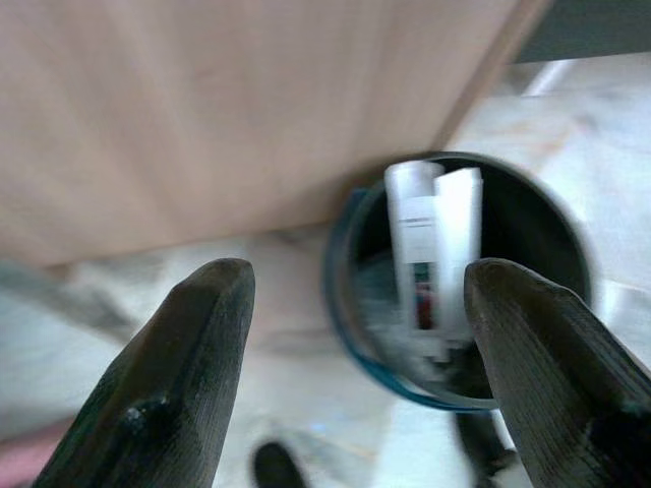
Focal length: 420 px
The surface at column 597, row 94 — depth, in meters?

0.907

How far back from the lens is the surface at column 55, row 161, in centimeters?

37.9

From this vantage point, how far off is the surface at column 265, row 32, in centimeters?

29.9

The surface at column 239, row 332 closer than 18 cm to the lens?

Yes

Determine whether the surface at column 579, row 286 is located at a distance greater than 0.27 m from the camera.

Yes

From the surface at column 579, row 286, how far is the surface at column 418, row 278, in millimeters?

200

